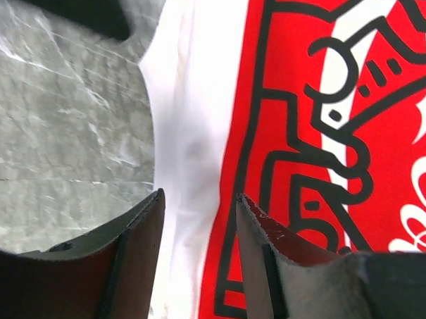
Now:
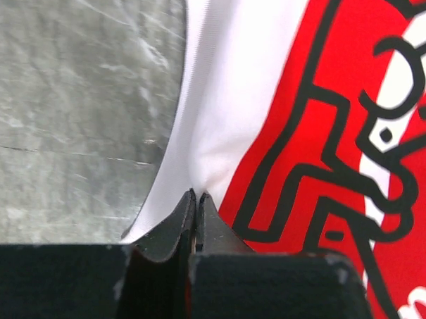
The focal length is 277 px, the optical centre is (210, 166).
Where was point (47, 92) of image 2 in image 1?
[20, 135]
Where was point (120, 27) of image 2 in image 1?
[70, 81]
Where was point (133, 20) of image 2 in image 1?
[79, 75]
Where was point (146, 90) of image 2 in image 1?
[93, 125]
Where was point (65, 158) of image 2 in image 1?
[36, 183]
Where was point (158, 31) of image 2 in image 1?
[99, 80]
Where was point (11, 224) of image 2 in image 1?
out of view
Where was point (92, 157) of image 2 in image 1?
[57, 181]
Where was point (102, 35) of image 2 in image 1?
[57, 88]
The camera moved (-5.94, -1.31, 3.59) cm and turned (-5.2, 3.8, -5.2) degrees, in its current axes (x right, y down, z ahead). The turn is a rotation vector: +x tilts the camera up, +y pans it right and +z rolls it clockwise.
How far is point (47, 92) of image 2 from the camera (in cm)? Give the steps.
Match in image 1: (20, 135)
Lens distortion: small
With the camera's turn undone = (20, 135) rotated by (5.2, -3.8, 5.2) degrees = (-7, 88)
Shift in x = -7 - 47 = -54 px
Pixels from centre = -7 - 210 = -217 px
Depth = (focal length · move right - pixels from centre · move ahead) / shift = (277 · (-5.94) - (-217) · 3.59) / (-54) = (-1645.38 - (-779.03)) / (-54) = -866.35 / (-54) = 16.0 cm
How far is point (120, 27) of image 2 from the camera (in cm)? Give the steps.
Match in image 1: (70, 81)
Lens distortion: small
With the camera's turn undone = (70, 81) rotated by (5.2, -3.8, 5.2) degrees = (51, 35)
Shift in x = 51 - 120 = -69 px
Pixels from centre = 51 - 210 = -159 px
Depth = (focal length · move right - pixels from centre · move ahead) / shift = (277 · (-5.94) - (-159) · 3.59) / (-69) = (-1645.38 - (-570.81)) / (-69) = -1074.57 / (-69) = 15.6 cm
